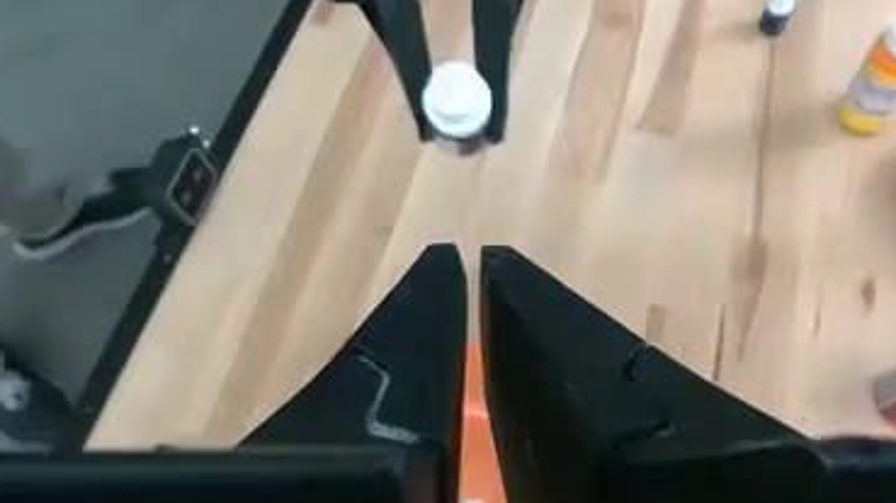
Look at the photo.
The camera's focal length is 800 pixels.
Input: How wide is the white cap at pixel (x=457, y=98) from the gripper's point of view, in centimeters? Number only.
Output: 1.8
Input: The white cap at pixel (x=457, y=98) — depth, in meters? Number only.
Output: 0.212
